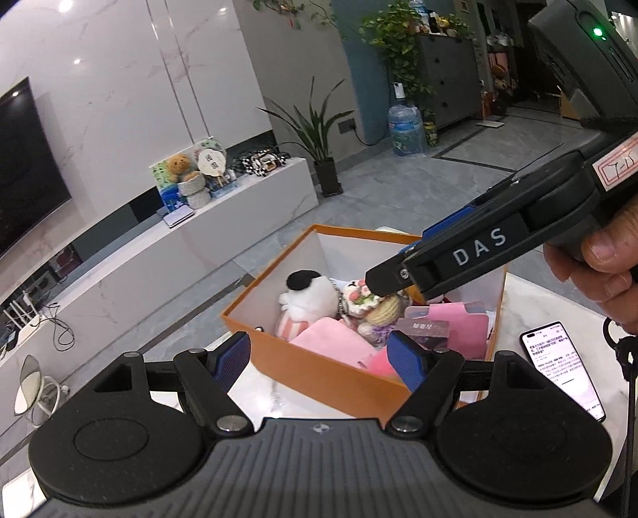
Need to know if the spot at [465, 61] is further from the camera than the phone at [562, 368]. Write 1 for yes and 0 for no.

1

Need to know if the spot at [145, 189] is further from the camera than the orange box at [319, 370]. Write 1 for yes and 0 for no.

1

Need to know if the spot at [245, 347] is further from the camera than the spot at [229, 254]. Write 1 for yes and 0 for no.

0

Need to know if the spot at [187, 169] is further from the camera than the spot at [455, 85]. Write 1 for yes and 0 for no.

0

